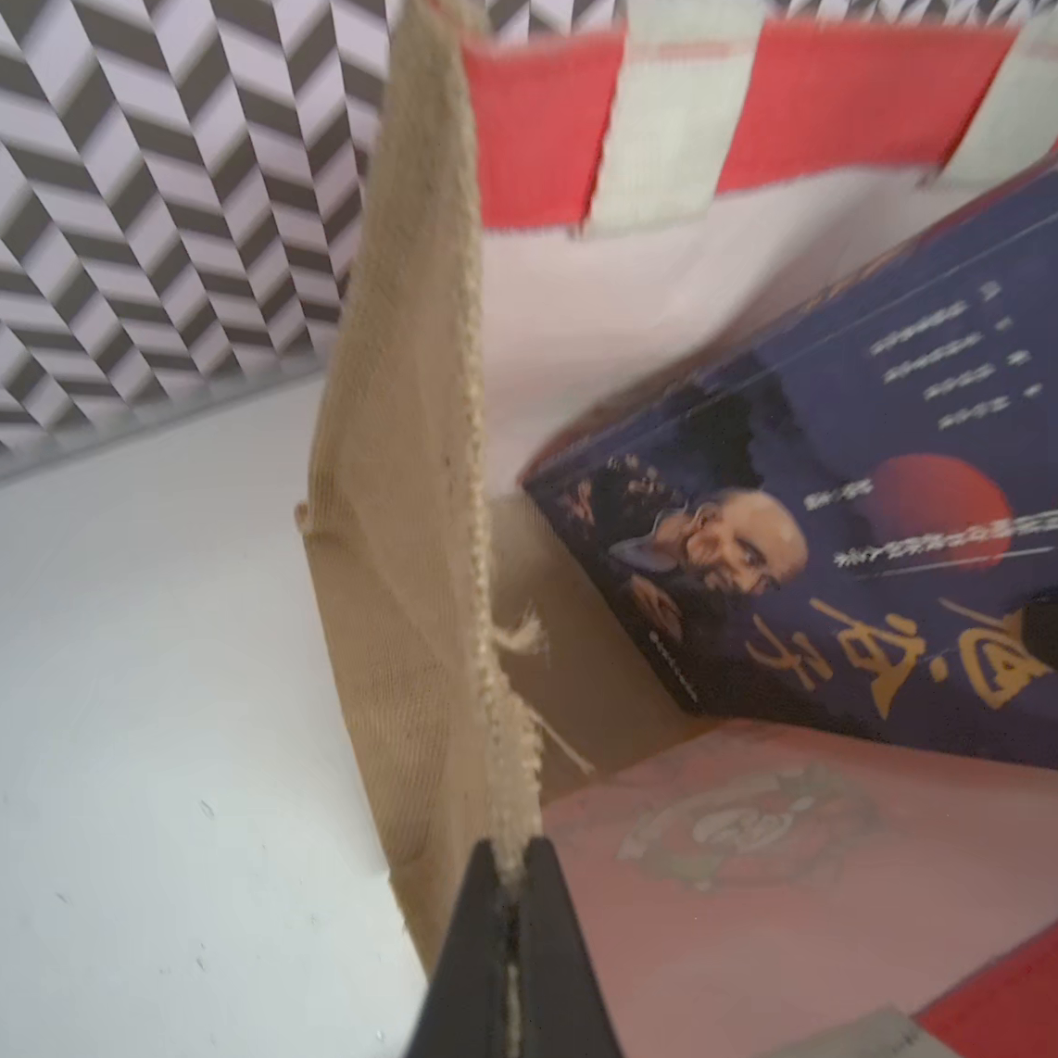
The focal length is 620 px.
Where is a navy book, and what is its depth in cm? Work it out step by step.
Pixel: (935, 457)
Opposite edges: (805, 307), (1057, 767)
Apparent span = sqrt((1057 - 805)**2 + (767 - 307)**2) = 525 px
True span ~ 14.8 cm
Depth = focal length * true span / apparent span = 620 * 14.8 / 525 = 17.5 cm
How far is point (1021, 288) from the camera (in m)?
0.138
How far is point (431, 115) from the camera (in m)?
0.097
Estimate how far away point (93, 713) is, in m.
0.350
